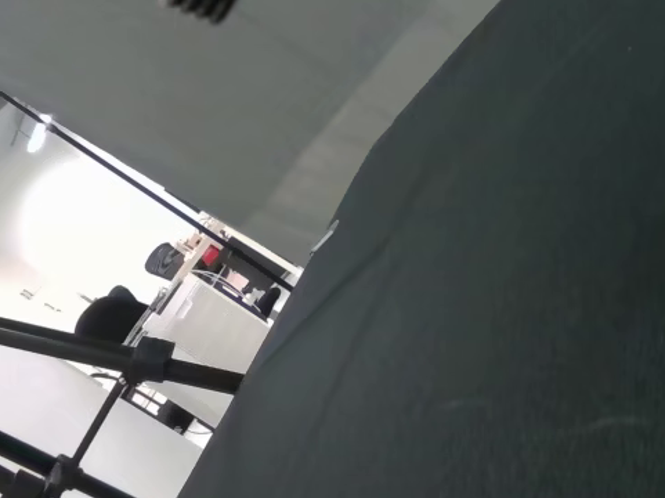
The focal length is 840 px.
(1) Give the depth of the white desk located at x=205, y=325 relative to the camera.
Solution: 256.2 cm
